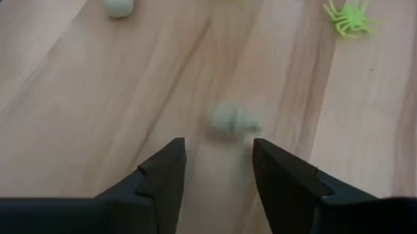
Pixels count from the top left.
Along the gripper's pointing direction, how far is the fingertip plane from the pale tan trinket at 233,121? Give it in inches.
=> 0.7 inches
